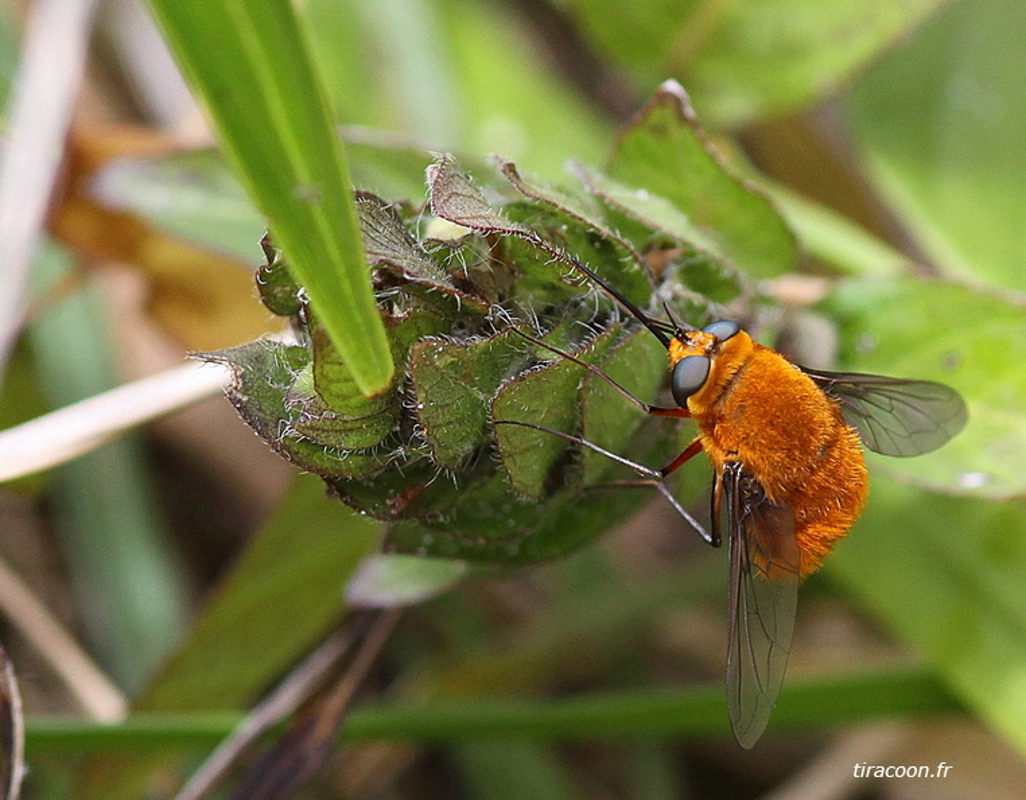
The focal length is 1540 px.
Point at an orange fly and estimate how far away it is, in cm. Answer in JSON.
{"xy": [778, 474], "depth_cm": 4.7}
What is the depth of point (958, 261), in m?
0.065
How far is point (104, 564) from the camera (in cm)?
7.0
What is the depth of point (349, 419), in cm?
3.8
